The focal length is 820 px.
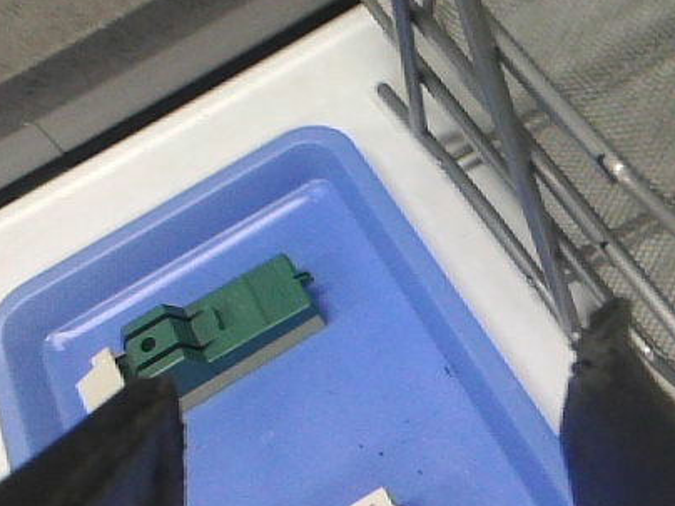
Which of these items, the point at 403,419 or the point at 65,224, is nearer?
the point at 403,419

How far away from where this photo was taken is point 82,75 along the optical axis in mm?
553

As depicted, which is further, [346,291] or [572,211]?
[346,291]

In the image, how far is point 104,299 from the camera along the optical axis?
530mm

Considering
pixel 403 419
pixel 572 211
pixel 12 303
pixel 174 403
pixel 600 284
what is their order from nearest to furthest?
pixel 174 403, pixel 572 211, pixel 600 284, pixel 403 419, pixel 12 303

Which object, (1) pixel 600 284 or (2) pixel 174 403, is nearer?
(2) pixel 174 403

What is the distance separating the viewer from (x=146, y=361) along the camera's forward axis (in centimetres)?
44.7

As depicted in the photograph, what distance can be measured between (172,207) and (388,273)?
0.469ft

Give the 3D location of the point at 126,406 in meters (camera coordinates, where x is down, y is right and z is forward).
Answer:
(0.019, -0.026, 0.104)

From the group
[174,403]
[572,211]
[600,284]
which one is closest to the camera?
[174,403]

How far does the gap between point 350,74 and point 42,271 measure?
250 mm

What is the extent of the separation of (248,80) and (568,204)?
0.331m

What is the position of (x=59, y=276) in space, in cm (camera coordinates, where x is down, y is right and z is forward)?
(1.4, -17.2, 51.7)

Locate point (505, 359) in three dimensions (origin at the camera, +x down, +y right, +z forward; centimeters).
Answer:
(5.4, 8.5, 41.3)

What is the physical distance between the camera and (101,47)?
54.2cm

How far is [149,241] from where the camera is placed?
52.0cm

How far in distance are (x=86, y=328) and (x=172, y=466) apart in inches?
17.38

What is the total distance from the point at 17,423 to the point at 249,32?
12.03 inches

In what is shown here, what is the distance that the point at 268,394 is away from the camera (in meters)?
0.469

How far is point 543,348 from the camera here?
0.444m

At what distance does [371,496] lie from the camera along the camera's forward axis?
0.389 meters

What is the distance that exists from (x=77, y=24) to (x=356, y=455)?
326 mm

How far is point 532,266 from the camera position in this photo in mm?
444
